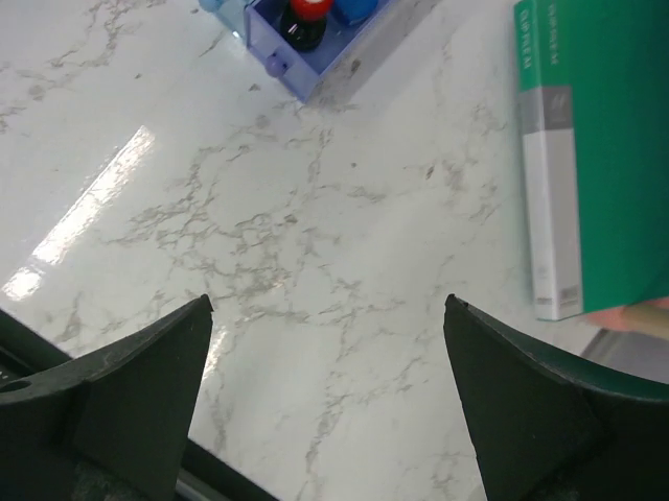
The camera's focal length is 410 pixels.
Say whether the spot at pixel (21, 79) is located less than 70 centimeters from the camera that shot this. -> yes
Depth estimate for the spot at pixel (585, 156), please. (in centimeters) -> 40.5 centimeters.
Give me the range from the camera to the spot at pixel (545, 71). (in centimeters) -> About 38.5 centimeters.
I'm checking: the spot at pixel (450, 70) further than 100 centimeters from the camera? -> no
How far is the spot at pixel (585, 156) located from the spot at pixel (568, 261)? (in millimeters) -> It comes to 107 millimeters.
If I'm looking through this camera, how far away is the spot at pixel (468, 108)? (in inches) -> Somewhere near 16.7 inches.
